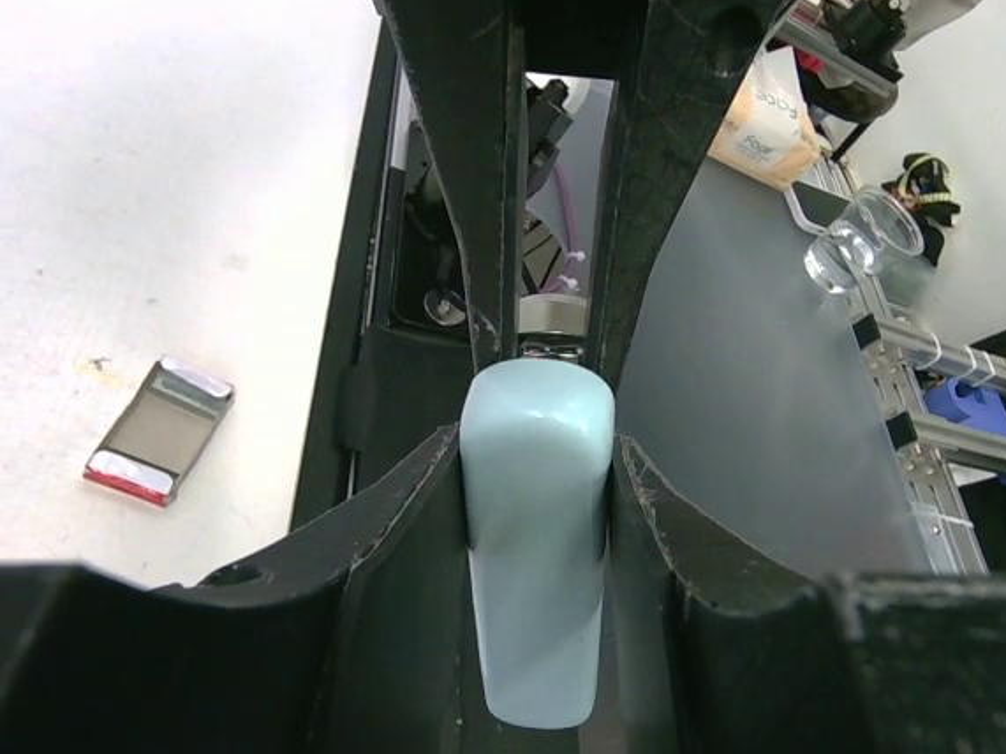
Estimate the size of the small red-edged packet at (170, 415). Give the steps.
Actual size ~ 7.1 cm
Endpoints: (122, 493), (198, 372)
Apparent size = sqrt((198 - 122)**2 + (493 - 372)**2) = 143 px
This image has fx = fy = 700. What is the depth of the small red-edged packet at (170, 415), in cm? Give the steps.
Depth = focal length * actual size / apparent size = 700 * 7.1 / 143 = 34.8 cm
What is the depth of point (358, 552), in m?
0.083
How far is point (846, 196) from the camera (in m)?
0.878
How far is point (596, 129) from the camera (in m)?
0.696
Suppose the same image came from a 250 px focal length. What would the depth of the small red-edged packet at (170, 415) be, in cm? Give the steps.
Depth = focal length * actual size / apparent size = 250 * 7.1 / 143 = 12.4 cm
